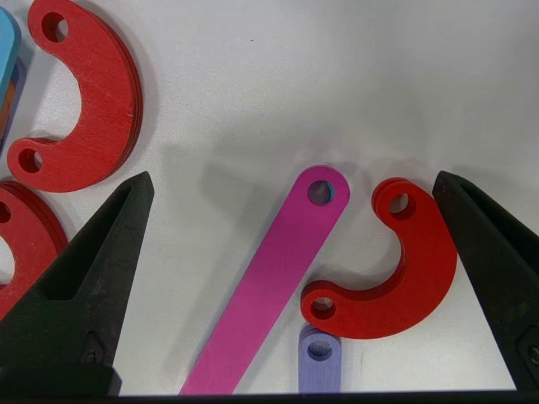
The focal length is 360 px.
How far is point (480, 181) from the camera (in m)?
0.13
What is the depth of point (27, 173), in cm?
14.1
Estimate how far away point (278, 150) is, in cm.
13.8
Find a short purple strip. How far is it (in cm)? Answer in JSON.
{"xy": [319, 358], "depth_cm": 15.3}
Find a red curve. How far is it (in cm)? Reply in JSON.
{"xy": [407, 281], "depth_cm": 13.9}
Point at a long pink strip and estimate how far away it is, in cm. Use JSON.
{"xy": [272, 281], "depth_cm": 13.9}
